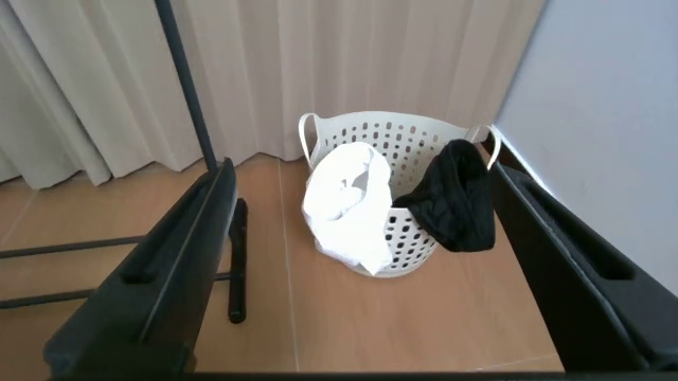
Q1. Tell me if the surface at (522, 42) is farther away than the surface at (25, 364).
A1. yes

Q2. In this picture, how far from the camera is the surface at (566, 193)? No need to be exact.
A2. Estimated at 1024 mm.

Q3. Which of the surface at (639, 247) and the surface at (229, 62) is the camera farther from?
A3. It's the surface at (229, 62).

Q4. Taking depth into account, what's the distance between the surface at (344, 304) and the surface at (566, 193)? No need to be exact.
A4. Straight line: 738 mm.

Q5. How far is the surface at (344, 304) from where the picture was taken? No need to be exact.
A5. It's about 895 mm away.

